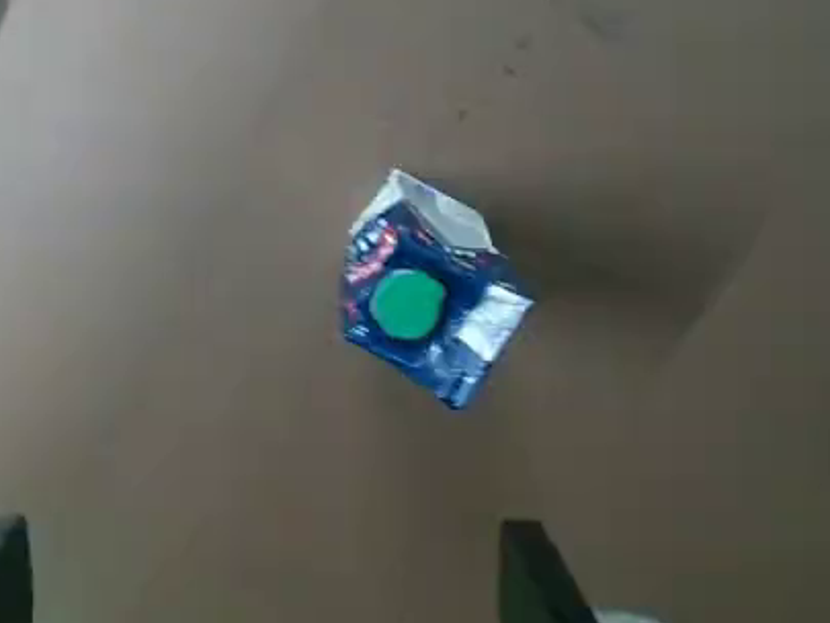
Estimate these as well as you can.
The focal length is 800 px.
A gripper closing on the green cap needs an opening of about 0.035 m.
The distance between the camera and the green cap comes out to 0.387 m.
